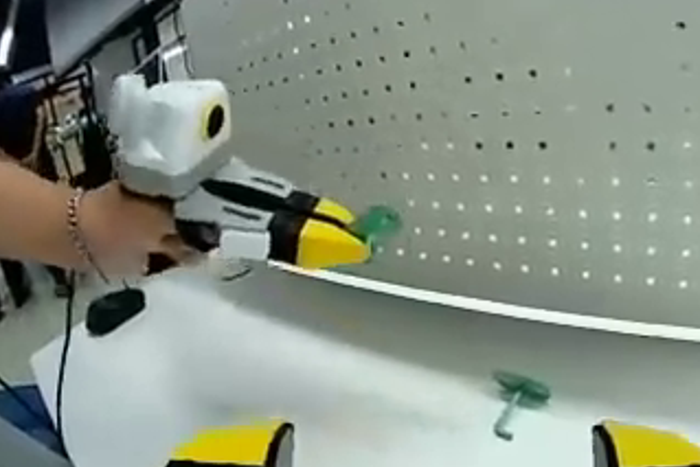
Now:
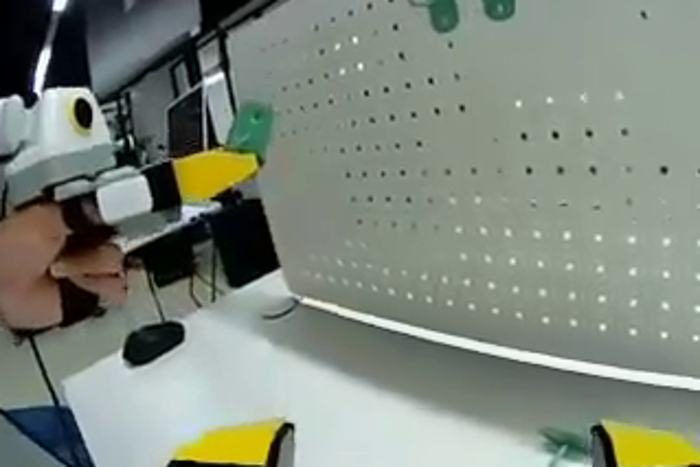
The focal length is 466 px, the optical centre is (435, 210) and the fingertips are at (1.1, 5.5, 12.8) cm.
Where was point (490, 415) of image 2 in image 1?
[445, 364]
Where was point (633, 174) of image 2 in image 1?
[577, 113]
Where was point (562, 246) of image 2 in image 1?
[510, 189]
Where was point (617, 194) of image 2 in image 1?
[562, 134]
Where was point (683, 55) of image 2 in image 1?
out of view
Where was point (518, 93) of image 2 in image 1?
[462, 36]
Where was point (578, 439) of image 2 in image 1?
[532, 385]
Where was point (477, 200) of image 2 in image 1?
[423, 146]
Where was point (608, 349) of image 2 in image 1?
[562, 294]
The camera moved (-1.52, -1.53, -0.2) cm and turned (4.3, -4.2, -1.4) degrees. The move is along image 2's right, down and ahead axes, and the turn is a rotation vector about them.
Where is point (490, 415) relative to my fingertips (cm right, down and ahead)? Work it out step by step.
In image 1: (445, 364)
Lens distortion: too large to triangulate
Depth by eye ~ 34.8 cm
Right of the camera ~ 4.4 cm
Down from the camera ~ 16.6 cm
From the fingertips = (right, down, depth) - fingertips = (4.4, 16.6, 34.8) - (1.1, 5.5, 12.8) = (3.3, 11.1, 22.0) cm
Between the fingers? no
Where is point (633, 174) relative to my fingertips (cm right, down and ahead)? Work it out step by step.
In image 1: (577, 113)
Lens distortion: too large to triangulate
Depth by eye ~ 29.8 cm
Right of the camera ~ 13.5 cm
Down from the camera ~ -2.5 cm
From the fingertips = (right, down, depth) - fingertips = (13.5, -2.5, 29.8) - (1.1, 5.5, 12.8) = (12.4, -8.0, 17.0) cm
Between the fingers? no
